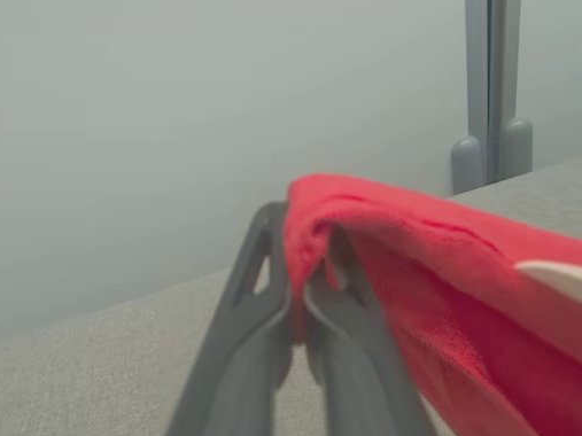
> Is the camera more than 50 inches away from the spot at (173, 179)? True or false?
False.
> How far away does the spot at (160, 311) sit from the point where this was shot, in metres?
0.379
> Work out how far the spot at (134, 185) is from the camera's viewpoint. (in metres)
0.614
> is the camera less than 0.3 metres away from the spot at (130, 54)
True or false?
False.
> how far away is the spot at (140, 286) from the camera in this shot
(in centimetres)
68.1
